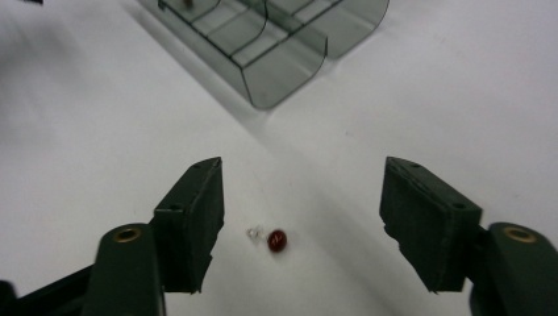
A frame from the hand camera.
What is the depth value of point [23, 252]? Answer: About 15.7 cm.
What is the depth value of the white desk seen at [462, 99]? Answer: About 17.0 cm.
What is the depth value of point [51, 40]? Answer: About 25.4 cm.
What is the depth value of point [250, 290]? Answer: About 13.3 cm.
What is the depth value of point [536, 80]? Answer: About 17.0 cm.
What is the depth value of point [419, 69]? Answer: About 18.5 cm.
